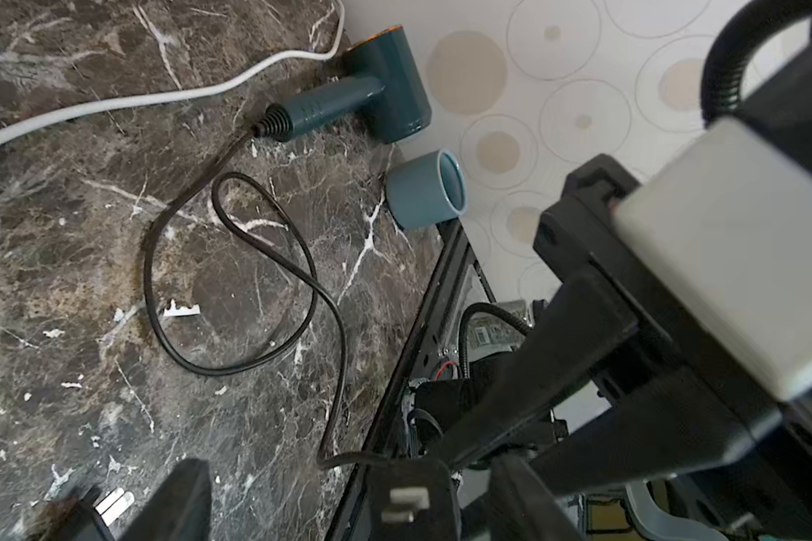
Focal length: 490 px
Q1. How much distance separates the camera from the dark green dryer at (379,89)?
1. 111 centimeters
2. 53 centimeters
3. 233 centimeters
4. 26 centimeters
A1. 2

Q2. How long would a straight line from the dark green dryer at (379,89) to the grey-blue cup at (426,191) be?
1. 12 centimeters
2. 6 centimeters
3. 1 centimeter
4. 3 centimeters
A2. 1

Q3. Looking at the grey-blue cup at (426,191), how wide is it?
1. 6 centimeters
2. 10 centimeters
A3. 2

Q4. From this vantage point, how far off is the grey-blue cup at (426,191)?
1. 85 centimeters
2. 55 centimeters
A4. 2

